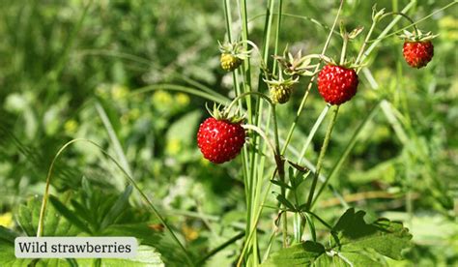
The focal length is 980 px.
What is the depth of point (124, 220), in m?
0.304
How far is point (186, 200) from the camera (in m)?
0.381
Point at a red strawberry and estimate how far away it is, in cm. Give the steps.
Position in the image: (220, 139)
Edge pixels: (197, 138), (243, 141)
Apparent size = sqrt((243 - 197)^2 + (141 - 138)^2) = 46 px
Physical size ≈ 1.2 cm
Depth = focal length * physical size / apparent size = 980 * 1.2 / 46 = 25.6 cm
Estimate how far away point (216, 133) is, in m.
0.248
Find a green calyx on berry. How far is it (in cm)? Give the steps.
Position in the image: (296, 64)
Edge pixels: (273, 56), (314, 67)
Apparent size = sqrt((314 - 273)^2 + (67 - 56)^2) = 42 px
Physical size ≈ 1.1 cm
Depth = focal length * physical size / apparent size = 980 * 1.1 / 42 = 25.7 cm
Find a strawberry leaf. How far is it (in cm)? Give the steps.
Position in the image: (371, 235)
Edge pixels: (333, 227), (410, 243)
Apparent size = sqrt((410 - 333)^2 + (243 - 227)^2) = 79 px
Physical size ≈ 2.1 cm
Depth = focal length * physical size / apparent size = 980 * 2.1 / 79 = 26.1 cm
